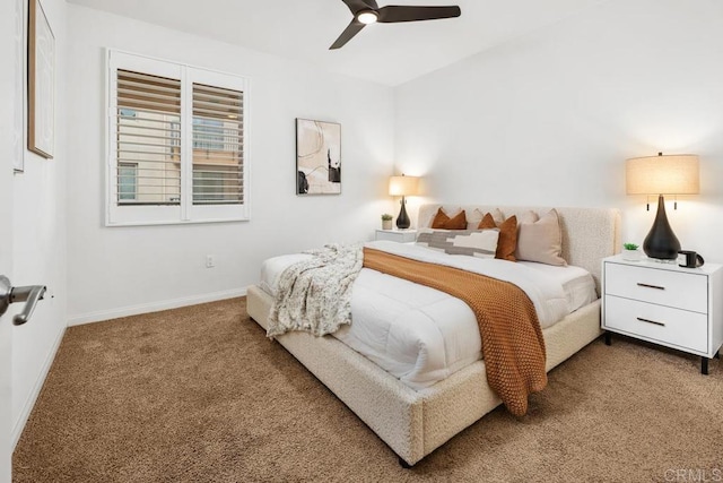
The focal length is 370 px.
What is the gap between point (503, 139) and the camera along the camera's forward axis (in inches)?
147

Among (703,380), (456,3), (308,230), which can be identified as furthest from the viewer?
(308,230)

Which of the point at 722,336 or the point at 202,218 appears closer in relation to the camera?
the point at 722,336

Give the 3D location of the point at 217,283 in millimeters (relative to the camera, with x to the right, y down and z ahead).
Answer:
(-1489, 432, 3850)

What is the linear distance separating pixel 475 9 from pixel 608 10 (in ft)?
3.31

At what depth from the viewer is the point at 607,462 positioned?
5.05 feet

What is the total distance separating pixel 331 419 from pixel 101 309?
258cm

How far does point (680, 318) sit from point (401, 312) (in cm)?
190

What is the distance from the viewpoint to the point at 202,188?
12.1 ft

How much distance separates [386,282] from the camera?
224 centimetres

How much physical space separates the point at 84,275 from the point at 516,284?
3.41 m

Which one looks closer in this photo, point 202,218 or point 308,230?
point 202,218

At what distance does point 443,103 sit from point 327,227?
2005 mm

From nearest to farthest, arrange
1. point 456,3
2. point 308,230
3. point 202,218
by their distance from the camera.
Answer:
point 456,3 → point 202,218 → point 308,230

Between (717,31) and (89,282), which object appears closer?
(717,31)

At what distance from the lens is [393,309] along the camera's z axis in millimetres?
1794

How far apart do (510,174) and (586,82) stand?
977mm

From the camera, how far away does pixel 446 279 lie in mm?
2162

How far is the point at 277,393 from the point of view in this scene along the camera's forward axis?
2086mm

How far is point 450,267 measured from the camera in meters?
2.51

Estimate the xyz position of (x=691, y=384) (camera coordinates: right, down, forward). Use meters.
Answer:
(1.91, 0.82, 2.15)

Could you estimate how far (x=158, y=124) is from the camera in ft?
11.1

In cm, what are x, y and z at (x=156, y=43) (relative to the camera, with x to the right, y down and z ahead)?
(-185, -178, 336)
